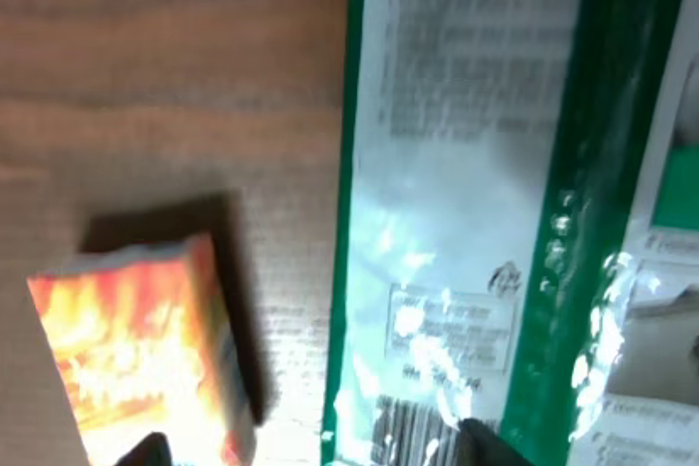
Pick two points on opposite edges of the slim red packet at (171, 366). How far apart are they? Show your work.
True span: about 5.1 cm
Opposite edges: (66, 391), (236, 352)
Span in the image = sqrt((236 - 66)^2 + (391 - 352)^2) = 174 px
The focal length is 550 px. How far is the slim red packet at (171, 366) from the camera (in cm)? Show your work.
Distance from the camera = focal length * true span / span in the image = 550 * 5.1 / 174 = 16.1 cm
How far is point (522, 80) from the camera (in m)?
0.128
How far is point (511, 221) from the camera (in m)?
0.140
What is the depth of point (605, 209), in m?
0.132
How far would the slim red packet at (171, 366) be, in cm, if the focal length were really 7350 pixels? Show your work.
Distance from the camera = focal length * true span / span in the image = 7350 * 5.1 / 174 = 215.4 cm
